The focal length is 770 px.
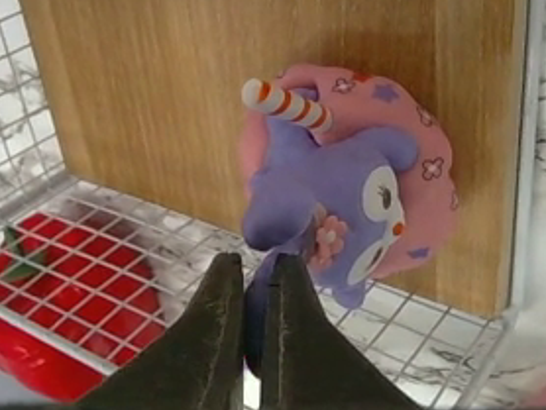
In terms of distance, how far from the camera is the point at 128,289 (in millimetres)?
336

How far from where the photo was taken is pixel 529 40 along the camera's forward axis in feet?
0.62

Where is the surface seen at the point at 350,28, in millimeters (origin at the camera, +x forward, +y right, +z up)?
(206, 21, 48)

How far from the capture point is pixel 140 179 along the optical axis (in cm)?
30.2

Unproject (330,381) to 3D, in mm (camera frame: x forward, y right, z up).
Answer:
(87, 7, -20)

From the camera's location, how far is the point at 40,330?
252 mm

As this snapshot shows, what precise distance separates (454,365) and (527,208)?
0.252 ft

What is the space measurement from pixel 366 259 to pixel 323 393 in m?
0.09

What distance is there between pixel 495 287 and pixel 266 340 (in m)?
0.14

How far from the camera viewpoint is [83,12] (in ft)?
0.89

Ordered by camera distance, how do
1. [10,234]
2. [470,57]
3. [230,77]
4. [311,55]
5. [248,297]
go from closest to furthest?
[248,297], [470,57], [311,55], [230,77], [10,234]

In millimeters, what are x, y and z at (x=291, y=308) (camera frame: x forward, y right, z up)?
(114, 3, -15)

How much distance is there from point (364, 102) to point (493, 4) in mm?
38

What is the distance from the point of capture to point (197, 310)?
115mm

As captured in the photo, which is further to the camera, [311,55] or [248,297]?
[311,55]

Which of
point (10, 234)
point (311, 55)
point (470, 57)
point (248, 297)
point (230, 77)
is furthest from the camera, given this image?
point (10, 234)

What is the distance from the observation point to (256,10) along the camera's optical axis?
22.2 centimetres

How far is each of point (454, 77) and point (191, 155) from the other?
11.1 cm

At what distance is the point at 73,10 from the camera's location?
0.899 ft

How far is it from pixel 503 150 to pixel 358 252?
0.180 feet

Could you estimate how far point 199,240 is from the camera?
322mm

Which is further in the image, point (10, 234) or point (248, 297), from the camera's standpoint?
point (10, 234)

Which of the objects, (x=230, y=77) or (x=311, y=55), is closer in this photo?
(x=311, y=55)
